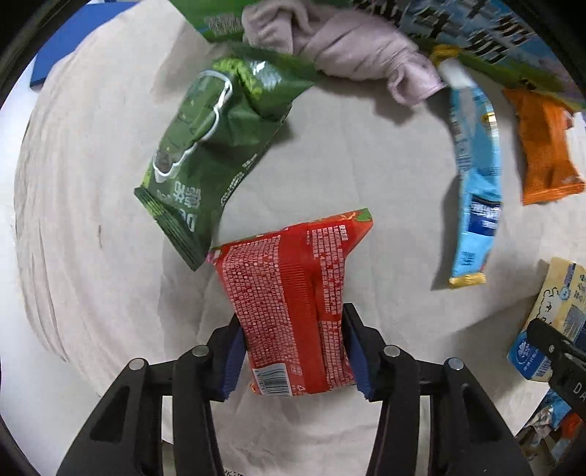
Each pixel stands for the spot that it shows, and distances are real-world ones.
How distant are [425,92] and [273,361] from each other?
6.16 inches

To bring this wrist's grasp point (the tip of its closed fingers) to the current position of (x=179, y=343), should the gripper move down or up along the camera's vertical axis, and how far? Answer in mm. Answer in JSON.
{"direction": "down", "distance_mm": 26}

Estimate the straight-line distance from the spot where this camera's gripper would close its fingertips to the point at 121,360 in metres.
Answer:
0.166

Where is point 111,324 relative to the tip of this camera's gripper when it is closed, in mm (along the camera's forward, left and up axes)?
(2, 153, -28)

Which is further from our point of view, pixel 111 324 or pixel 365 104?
pixel 111 324

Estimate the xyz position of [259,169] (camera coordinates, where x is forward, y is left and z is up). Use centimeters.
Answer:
(11.6, 2.0, 4.3)

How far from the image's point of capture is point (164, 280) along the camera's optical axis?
12.1cm

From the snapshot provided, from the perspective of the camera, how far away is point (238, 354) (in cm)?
8.3

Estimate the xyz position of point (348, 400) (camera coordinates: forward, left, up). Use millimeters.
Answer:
(114, -33, -93)

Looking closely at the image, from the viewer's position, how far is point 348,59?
8.4 centimetres

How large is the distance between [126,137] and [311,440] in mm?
267

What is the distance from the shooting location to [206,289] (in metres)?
0.118

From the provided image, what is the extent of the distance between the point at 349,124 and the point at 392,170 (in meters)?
0.035

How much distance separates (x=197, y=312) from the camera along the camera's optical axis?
0.120m

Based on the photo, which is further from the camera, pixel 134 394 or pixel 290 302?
pixel 290 302

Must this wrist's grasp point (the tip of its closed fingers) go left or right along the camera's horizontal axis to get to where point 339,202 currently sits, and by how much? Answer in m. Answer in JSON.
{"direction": "right", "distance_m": 0.023}

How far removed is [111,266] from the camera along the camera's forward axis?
12.7cm

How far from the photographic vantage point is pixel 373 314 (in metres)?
0.114

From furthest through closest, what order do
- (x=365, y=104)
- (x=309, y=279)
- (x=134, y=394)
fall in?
1. (x=365, y=104)
2. (x=309, y=279)
3. (x=134, y=394)

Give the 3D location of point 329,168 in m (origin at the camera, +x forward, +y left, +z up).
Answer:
(0.112, -0.018, 0.042)

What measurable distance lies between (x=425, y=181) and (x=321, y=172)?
58 millimetres

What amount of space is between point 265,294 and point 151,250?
88 millimetres

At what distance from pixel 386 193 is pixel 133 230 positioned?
158mm

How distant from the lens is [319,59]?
0.292ft

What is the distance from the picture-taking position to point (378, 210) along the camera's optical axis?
111mm

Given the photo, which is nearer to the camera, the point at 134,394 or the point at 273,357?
the point at 134,394

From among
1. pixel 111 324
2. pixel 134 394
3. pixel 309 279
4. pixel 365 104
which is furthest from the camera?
pixel 111 324
